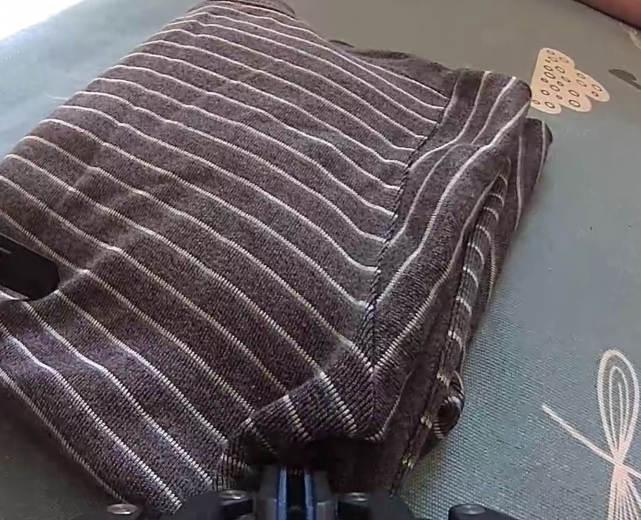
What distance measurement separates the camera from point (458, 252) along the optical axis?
0.20m

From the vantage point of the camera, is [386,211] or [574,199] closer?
[386,211]

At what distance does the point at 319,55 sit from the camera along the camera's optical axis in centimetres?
28.7

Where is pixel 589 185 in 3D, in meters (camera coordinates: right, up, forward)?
(0.171, 0.054, 0.293)

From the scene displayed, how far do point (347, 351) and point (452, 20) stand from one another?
0.41 meters

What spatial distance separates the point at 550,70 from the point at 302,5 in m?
0.23

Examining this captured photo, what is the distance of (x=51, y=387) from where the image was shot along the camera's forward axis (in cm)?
16.1

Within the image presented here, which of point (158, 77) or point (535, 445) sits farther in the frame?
point (158, 77)

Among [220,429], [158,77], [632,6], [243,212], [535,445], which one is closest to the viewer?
[220,429]

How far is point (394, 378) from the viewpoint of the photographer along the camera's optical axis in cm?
16.1

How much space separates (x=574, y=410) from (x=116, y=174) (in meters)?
0.23

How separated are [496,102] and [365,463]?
0.682 feet

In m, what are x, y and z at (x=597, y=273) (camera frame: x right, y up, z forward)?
(0.148, -0.001, 0.246)

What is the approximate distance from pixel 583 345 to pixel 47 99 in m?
0.39

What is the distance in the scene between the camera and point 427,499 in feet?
0.54

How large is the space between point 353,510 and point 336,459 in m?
0.05

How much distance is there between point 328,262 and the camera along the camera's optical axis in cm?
19.6

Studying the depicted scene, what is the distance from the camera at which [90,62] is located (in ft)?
1.23

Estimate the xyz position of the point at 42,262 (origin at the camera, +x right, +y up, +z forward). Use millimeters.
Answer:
(-111, 3, 184)

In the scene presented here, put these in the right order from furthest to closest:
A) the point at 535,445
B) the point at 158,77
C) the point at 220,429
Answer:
the point at 158,77 → the point at 535,445 → the point at 220,429

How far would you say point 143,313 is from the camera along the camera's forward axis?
0.18 meters

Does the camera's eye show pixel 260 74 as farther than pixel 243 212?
Yes

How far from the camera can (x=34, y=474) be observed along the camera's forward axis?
159 mm
